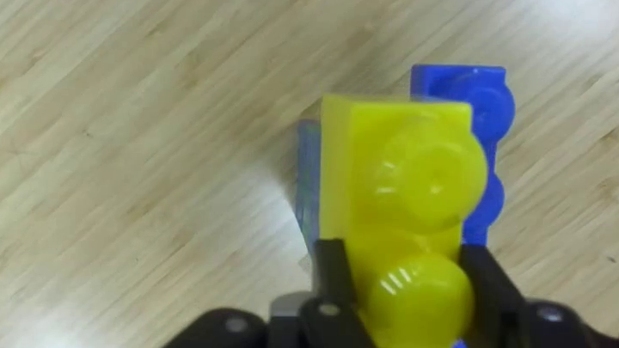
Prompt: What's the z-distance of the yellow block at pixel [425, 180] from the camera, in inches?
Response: 6.0 inches.

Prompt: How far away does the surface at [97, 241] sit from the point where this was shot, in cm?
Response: The depth is 38.8 centimetres.

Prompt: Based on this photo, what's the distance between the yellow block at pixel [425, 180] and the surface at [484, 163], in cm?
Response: Close to 1.7 centimetres.

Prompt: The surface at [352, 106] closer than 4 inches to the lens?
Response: No

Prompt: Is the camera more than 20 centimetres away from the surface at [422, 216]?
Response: No

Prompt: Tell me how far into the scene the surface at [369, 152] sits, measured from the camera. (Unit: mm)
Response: Roughly 160 millimetres from the viewpoint.

